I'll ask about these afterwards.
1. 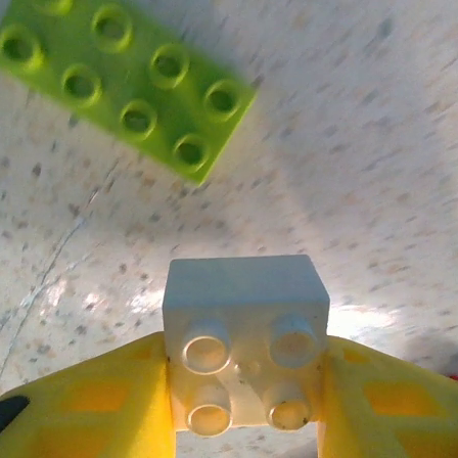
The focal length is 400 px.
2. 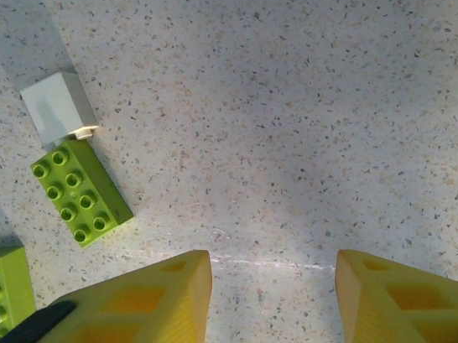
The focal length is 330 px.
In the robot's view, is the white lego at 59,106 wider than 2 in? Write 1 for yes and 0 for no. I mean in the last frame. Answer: 0
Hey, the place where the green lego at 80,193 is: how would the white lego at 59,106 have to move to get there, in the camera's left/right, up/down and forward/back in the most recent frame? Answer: 0.5 in right, 2.2 in down, 0.0 in back
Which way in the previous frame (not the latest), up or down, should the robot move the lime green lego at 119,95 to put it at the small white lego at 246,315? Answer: down
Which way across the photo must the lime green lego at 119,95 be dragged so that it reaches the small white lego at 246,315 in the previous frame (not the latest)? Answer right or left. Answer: right
